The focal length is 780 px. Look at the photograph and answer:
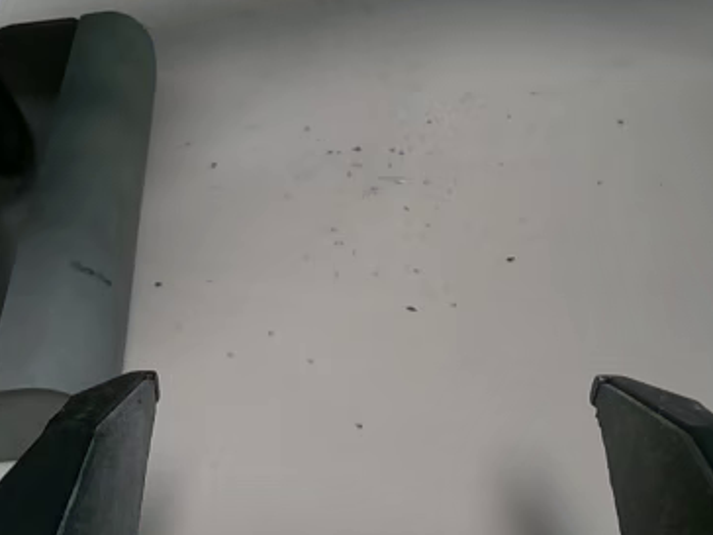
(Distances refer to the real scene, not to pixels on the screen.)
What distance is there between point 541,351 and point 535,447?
0.026m

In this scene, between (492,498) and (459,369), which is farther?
(459,369)

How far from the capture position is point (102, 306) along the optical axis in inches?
6.67

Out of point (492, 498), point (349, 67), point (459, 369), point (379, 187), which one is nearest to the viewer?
point (492, 498)

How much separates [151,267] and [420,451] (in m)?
0.089

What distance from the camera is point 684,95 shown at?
0.799 feet

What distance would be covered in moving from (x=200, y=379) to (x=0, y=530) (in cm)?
9.9

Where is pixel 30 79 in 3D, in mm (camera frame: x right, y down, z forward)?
(-104, -60, 241)

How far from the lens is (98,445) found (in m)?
0.094

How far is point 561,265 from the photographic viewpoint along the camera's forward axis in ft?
0.644

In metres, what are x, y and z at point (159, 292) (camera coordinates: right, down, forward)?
(-0.051, 0.007, 0.196)

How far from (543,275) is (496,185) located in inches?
1.40

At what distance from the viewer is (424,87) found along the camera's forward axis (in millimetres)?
254

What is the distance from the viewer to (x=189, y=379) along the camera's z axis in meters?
0.176

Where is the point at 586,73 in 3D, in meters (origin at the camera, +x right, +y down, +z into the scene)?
(0.073, -0.061, 0.255)

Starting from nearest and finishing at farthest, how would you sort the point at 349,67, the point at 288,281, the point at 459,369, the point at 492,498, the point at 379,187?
the point at 492,498 → the point at 459,369 → the point at 288,281 → the point at 379,187 → the point at 349,67

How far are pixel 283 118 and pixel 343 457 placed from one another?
12.4 centimetres

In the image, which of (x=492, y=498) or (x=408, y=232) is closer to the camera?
(x=492, y=498)

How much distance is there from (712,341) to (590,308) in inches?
1.06

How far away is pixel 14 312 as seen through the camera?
0.159 metres

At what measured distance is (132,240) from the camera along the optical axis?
0.197 metres

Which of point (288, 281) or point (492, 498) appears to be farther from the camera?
point (288, 281)

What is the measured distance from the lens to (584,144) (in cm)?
23.0
